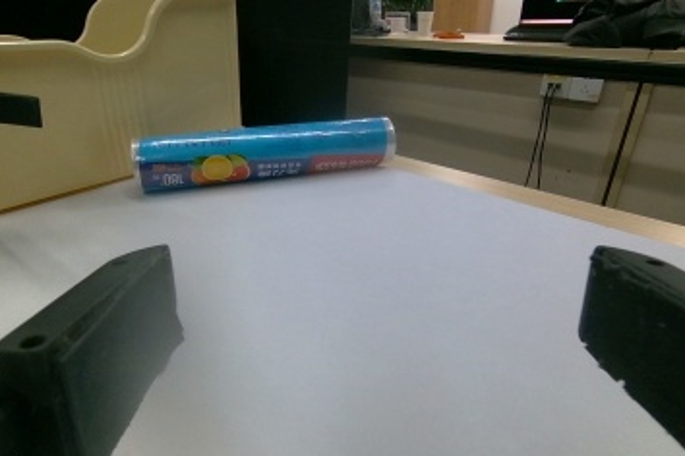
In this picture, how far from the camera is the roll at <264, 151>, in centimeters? 47.0 cm
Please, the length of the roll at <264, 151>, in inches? 11.4 in
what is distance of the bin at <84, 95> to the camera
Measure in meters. 0.423 m
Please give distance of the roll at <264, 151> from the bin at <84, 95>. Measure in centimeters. 18.7 cm
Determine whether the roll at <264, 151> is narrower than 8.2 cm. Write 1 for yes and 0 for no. 1
